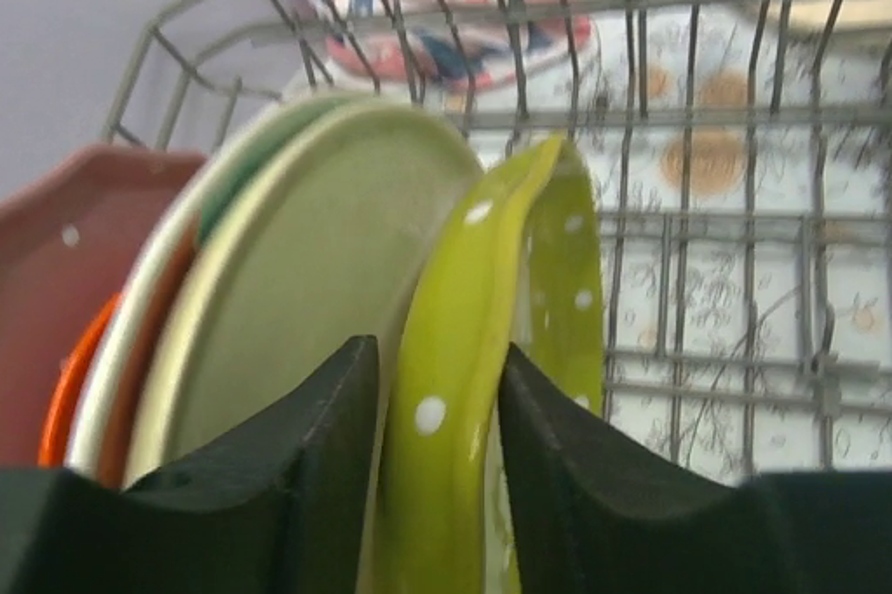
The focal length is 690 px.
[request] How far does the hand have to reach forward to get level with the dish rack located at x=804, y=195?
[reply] 0.147m.
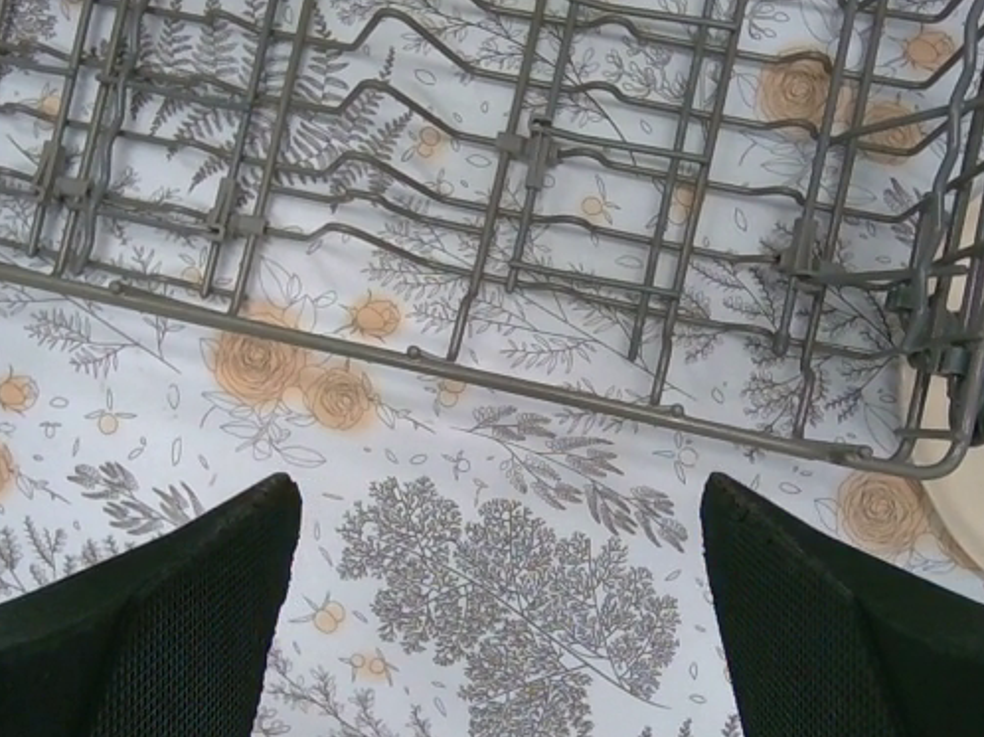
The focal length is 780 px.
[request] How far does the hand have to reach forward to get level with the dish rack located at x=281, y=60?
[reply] 0.255m.
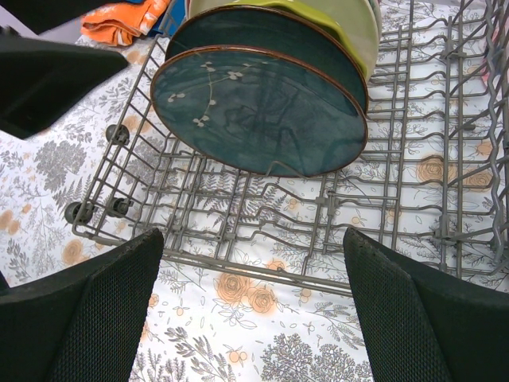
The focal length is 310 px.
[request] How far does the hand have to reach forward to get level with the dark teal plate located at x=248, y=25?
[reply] 0.183m.
